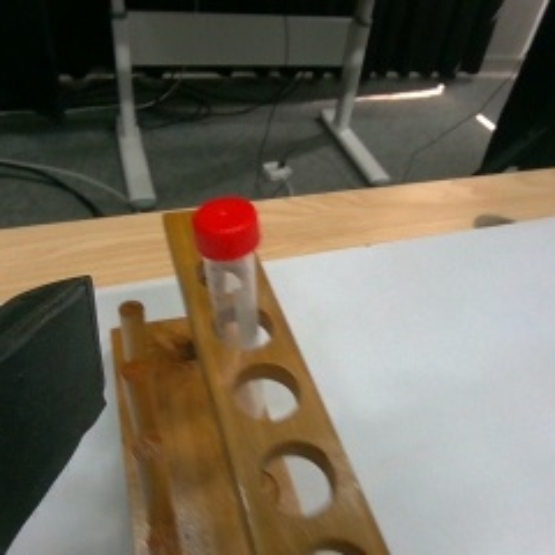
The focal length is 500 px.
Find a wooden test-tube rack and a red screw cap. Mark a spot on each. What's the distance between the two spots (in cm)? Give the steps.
Wooden test-tube rack: pixel (206, 445), depth ≈ 22.4 cm
Red screw cap: pixel (225, 218), depth ≈ 15.5 cm
Offset in the image plane ≈ 9.5 cm
Depth offset = 22.4 − 15.5 = 6.9 cm
Total distance = √(offset in the image plane² + depth offset²) = √(9.5² + 6.9²) = 11.7 cm
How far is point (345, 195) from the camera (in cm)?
45.7
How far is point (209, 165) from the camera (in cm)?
158.9
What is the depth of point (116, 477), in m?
0.223
